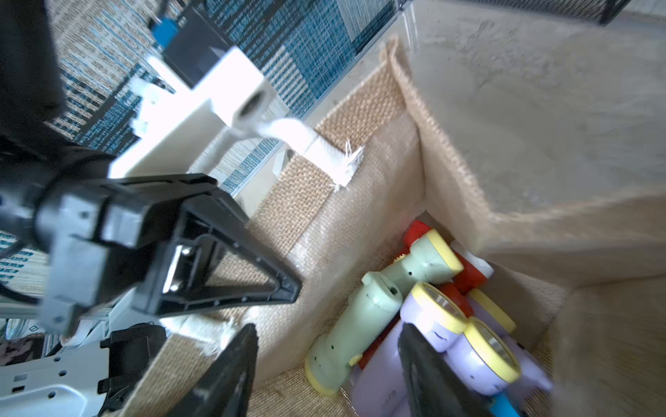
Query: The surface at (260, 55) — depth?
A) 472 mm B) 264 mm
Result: A)
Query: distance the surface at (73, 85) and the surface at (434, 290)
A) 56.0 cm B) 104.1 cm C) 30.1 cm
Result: A)
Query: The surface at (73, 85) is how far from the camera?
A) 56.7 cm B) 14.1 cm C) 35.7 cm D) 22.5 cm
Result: C)
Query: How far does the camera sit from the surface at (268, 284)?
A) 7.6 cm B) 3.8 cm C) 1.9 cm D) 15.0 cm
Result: D)
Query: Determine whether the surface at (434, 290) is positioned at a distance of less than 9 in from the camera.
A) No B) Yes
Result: B)
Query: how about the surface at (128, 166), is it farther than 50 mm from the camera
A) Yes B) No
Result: A)
